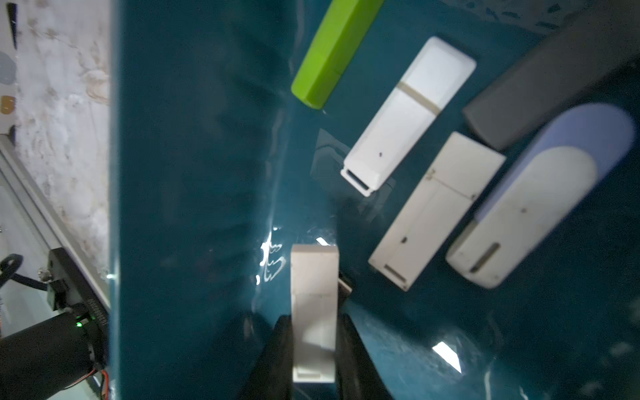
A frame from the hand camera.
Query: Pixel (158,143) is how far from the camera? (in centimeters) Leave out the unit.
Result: 7.1
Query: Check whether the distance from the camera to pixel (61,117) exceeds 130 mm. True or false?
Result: true
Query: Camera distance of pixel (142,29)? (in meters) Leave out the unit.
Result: 0.060
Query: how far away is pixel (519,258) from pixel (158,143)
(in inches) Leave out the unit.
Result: 4.7
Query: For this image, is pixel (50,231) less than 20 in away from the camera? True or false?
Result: true
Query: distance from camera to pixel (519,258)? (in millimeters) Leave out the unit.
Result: 72
